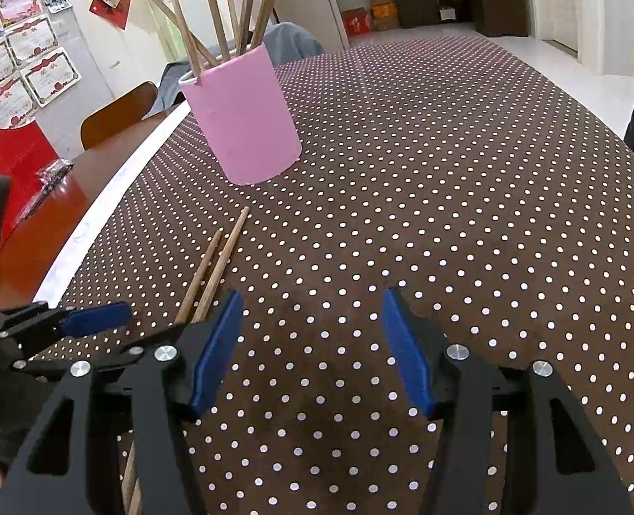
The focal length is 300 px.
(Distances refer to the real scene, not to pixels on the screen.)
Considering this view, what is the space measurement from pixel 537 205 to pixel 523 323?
8.7cm

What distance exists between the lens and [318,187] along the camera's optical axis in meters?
0.231

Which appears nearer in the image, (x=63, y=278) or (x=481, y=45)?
(x=63, y=278)

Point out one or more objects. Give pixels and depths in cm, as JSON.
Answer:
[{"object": "cup", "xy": [244, 119], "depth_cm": 21.7}]

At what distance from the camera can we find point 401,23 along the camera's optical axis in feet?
10.358

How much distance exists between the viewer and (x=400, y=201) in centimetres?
19.7

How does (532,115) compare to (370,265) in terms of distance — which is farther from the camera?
(532,115)

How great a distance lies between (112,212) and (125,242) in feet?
0.303

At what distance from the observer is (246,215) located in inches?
9.09

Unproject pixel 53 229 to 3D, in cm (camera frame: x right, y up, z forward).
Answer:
(-44.7, 2.9, 37.3)

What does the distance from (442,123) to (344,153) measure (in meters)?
0.098

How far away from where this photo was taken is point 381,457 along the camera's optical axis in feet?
0.351

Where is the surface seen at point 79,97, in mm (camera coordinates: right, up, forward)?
(-1054, 661, 896)

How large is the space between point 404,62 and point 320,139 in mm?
231

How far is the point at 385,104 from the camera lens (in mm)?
296

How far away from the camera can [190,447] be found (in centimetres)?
12.7

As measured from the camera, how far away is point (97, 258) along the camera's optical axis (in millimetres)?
260

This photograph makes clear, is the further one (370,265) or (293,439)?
(370,265)
